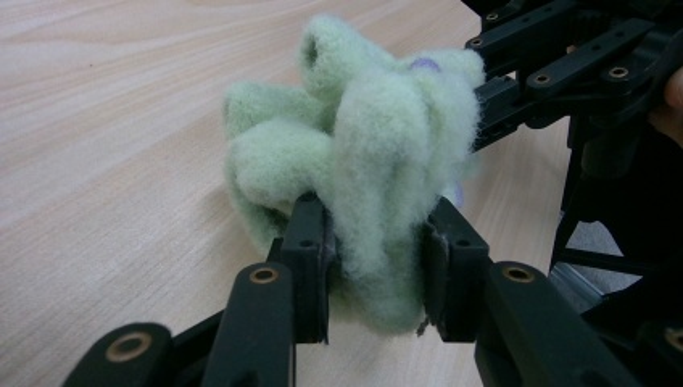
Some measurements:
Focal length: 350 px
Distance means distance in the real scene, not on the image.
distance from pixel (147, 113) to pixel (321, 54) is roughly 9 centimetres
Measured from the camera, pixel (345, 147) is 8 centimetres away.
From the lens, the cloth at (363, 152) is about 8 centimetres away.
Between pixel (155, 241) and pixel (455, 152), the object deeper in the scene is pixel (155, 241).
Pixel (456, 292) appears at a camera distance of 7 centimetres.
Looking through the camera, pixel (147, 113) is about 15 centimetres away.
